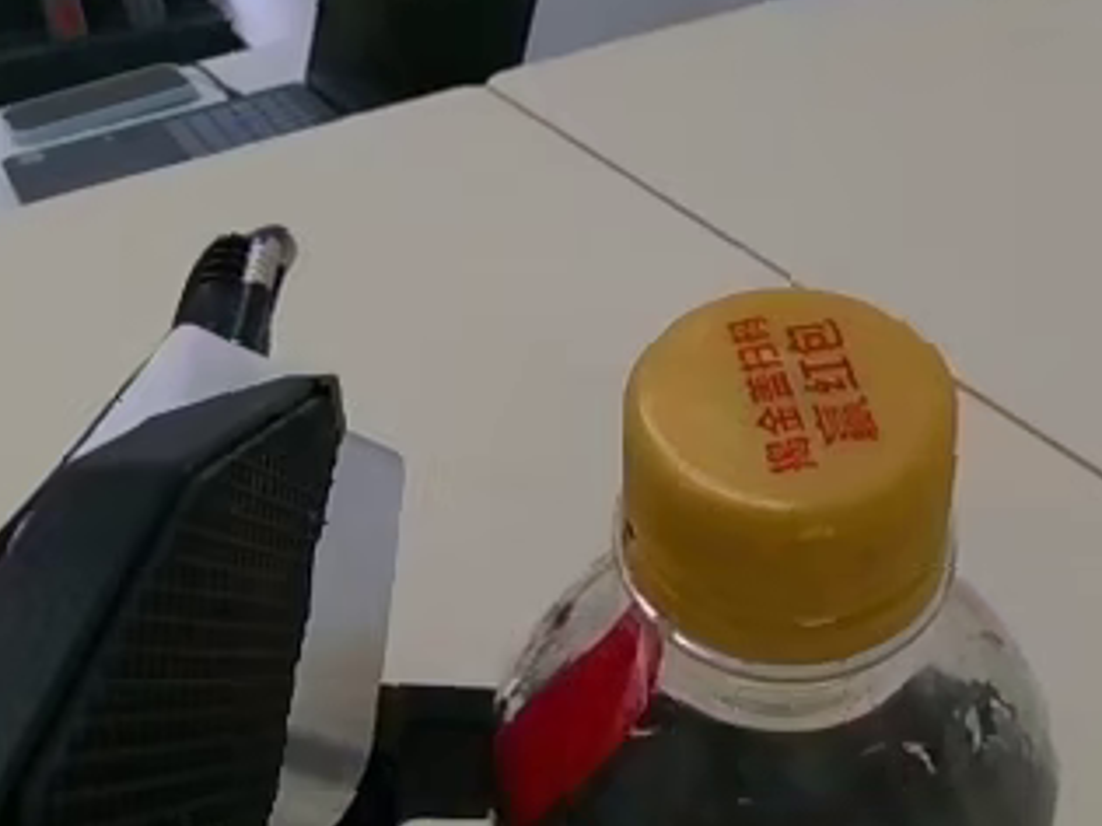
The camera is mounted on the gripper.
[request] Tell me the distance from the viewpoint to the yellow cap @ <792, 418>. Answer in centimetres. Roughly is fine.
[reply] The camera is 11 centimetres from the yellow cap @ <792, 418>.
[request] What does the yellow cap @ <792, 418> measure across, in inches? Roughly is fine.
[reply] 1 inch
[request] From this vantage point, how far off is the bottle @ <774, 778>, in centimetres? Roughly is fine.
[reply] The bottle @ <774, 778> sits about 12 centimetres away.
